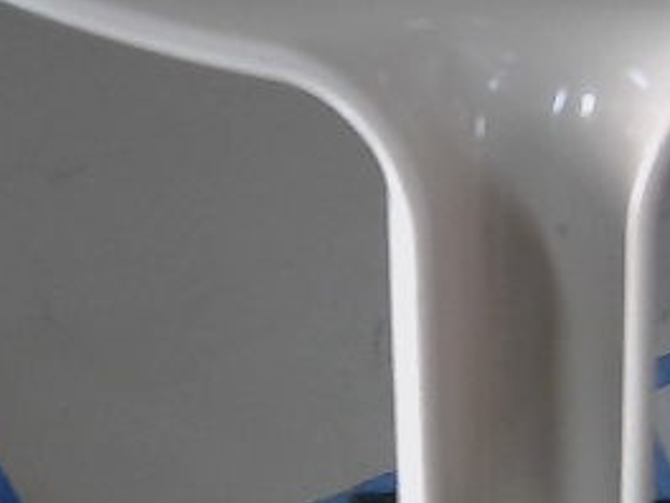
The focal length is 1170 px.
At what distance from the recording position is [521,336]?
0.471 feet

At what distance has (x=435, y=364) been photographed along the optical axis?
0.477 feet

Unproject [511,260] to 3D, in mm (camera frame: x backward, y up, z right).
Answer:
(-145, -1, 22)

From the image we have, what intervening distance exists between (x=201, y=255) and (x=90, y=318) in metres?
0.051

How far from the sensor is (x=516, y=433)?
144mm

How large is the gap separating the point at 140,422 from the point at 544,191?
0.310 m

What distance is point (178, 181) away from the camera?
0.409 m

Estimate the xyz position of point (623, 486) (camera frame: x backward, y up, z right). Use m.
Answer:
(-0.140, -0.029, 0.035)

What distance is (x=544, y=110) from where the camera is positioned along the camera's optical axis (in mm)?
149

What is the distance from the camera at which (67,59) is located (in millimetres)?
412

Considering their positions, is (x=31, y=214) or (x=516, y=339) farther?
(x=31, y=214)

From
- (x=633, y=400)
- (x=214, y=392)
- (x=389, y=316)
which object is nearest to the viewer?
(x=633, y=400)

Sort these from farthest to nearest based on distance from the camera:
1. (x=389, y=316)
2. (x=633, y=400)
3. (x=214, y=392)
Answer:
1. (x=214, y=392)
2. (x=389, y=316)
3. (x=633, y=400)

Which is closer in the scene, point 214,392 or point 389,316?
point 389,316

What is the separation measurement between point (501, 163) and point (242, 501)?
30.2cm

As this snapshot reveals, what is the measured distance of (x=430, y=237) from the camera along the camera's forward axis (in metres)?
0.146

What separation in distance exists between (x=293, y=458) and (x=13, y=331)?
11.3 centimetres

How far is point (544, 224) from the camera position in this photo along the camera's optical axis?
14.5 centimetres

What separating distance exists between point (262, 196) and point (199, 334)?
0.184 feet

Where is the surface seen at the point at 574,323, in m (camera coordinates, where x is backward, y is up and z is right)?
(-0.142, -0.009, 0.029)

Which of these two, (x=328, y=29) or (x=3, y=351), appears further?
(x=3, y=351)

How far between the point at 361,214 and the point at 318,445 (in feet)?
0.279

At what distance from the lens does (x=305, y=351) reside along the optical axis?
1.339 feet
